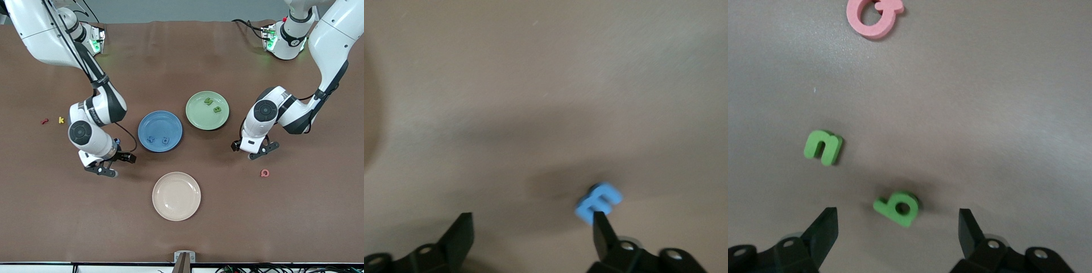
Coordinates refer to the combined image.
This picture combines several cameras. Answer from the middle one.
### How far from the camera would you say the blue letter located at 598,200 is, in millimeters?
roughly 190 mm

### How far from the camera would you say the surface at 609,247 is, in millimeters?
roughly 112 mm

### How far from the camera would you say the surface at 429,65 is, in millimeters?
roughly 188 mm

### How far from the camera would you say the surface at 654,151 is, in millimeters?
roughly 185 mm

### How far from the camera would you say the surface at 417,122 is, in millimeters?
roughly 198 mm

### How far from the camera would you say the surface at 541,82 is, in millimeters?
roughly 182 mm

